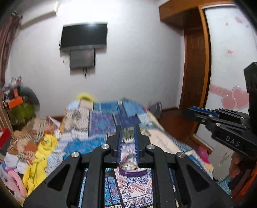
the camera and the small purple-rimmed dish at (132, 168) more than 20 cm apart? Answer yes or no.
Yes.
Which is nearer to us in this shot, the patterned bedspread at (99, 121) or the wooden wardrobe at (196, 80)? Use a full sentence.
Of the patterned bedspread at (99, 121) and the wooden wardrobe at (196, 80), the camera is closer to the patterned bedspread.
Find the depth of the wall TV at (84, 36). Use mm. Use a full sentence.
The camera sees the wall TV at (84, 36) at a depth of 1111 mm.
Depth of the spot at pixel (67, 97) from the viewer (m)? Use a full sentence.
In camera coordinates, the spot at pixel (67, 97) has a depth of 1.391 m.
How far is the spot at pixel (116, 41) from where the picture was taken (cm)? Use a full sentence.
The camera is separated from the spot at pixel (116, 41) by 137.0 cm.
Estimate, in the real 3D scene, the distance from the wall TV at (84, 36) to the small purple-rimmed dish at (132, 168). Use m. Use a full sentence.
A string stretched from the wall TV at (84, 36) to the small purple-rimmed dish at (132, 168) would measure 1.622 m.
